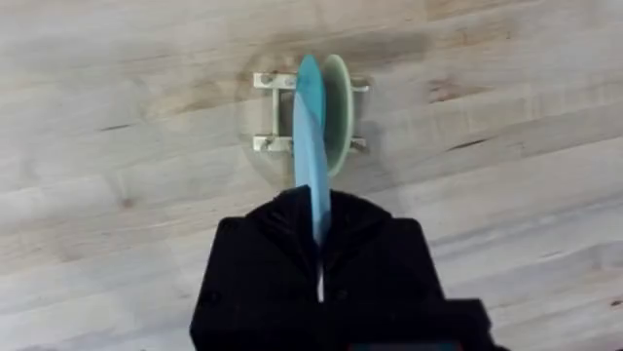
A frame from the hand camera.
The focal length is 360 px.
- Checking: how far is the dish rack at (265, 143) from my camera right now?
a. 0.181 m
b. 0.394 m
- b
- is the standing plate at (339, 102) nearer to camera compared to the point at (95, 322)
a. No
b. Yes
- b
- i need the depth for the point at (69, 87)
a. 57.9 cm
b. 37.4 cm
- b
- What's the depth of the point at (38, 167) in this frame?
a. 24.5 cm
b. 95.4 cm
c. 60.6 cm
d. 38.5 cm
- d
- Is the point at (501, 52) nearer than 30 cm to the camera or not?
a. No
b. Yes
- a
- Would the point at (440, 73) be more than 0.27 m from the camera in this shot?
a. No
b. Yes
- b
